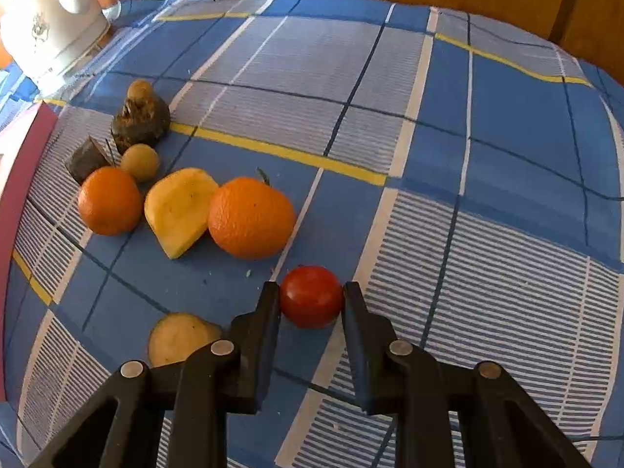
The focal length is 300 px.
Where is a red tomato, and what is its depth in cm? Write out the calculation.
Position in the image: (310, 291)
Opposite edges: (311, 265), (311, 328)
Apparent span = 328 − 265 = 63 px
Real span ≈ 2.5 cm
Distance from the camera = focal length × real span ÷ apparent span = 300 × 2.5 ÷ 63 = 11.9 cm
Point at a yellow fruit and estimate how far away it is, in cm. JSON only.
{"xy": [176, 207], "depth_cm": 13.6}
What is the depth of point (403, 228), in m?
0.143
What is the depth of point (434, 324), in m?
0.121
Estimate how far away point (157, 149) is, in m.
0.187
